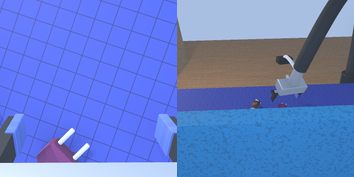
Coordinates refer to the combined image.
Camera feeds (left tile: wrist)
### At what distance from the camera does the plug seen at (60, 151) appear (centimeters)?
Its depth is about 15.9 centimeters.

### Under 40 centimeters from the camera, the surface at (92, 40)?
yes

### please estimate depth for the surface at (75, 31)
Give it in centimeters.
It's about 18.0 centimeters away.

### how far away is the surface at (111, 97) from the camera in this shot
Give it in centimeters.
It's about 17.9 centimeters away.

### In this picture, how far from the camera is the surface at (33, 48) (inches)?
I'd say 7.2 inches.

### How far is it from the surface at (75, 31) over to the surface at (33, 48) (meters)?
approx 0.044 meters

